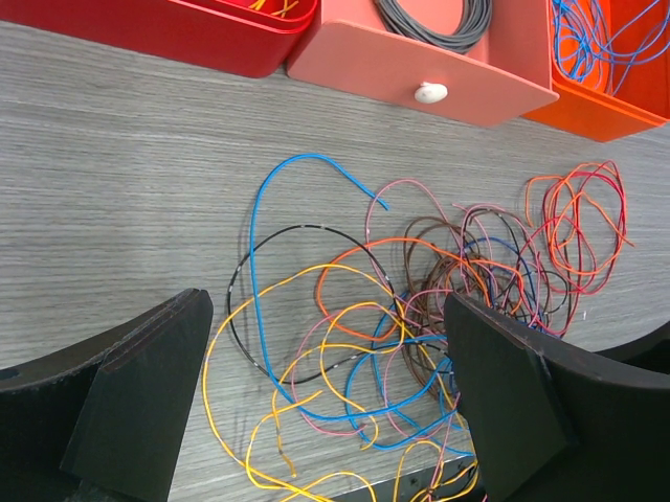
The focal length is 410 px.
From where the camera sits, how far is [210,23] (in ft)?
0.658

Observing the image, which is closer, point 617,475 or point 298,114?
point 617,475

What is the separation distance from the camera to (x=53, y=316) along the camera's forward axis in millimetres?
200

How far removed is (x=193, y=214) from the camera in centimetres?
23.3

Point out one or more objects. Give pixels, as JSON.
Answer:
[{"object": "cables", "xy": [419, 314]}]

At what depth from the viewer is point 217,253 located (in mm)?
238

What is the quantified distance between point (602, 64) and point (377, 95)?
0.981ft

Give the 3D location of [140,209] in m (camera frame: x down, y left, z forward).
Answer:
(-0.024, 0.105, 0.221)

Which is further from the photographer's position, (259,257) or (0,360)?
(259,257)

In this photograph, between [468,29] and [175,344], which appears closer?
[175,344]

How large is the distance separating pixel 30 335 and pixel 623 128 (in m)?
0.483

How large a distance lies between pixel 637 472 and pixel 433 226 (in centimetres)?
25.4

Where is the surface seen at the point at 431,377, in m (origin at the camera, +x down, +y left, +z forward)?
(0.082, -0.064, 0.273)

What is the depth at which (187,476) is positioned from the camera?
22.2 cm

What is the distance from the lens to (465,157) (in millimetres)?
332

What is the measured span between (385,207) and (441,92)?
0.084 meters

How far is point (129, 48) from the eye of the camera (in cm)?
22.3

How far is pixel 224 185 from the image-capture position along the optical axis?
24.2 centimetres
